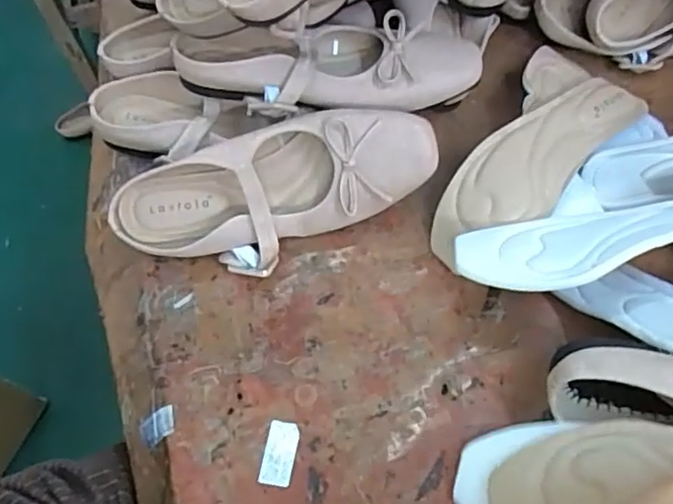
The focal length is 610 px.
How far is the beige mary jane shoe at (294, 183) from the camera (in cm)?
46.0
